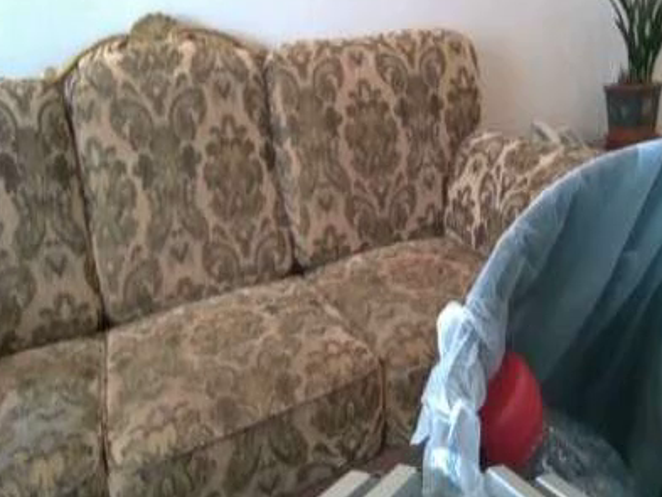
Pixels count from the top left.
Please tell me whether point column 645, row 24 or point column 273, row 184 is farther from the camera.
point column 645, row 24
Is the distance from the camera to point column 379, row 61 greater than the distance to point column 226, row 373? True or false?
true
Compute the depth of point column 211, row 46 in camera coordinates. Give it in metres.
approx. 1.70 meters
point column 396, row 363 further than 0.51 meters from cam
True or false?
true
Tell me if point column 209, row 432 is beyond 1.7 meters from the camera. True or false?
false
